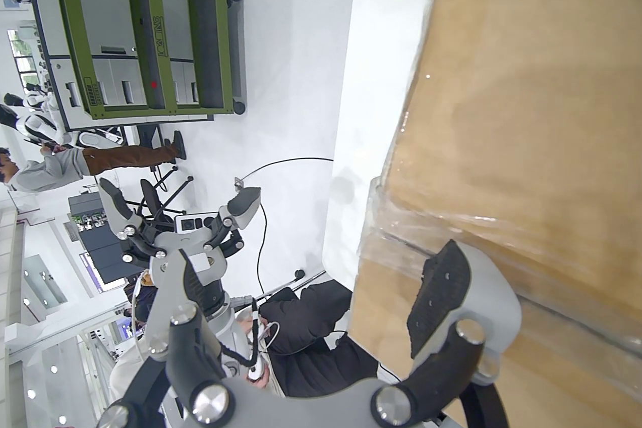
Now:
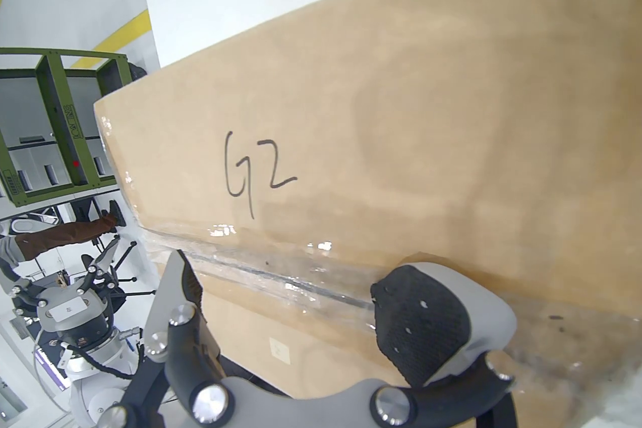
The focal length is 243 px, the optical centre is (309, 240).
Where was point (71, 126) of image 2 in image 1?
[157, 42]
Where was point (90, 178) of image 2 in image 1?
[168, 104]
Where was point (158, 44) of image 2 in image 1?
out of view
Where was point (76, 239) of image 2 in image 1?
[139, 163]
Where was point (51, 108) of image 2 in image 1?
[138, 18]
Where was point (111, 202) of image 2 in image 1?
[176, 132]
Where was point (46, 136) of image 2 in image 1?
[127, 49]
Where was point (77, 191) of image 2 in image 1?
[151, 114]
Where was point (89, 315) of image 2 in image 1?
[211, 276]
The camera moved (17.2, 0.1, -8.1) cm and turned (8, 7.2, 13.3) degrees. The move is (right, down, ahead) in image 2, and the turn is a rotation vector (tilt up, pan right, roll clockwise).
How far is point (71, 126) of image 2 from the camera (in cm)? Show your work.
In image 1: (157, 42)
Lens distortion: too large to triangulate
Depth by eye ~ 106.8 cm
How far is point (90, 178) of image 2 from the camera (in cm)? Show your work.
In image 1: (168, 104)
Lens distortion: too large to triangulate
Depth by eye ~ 117.9 cm
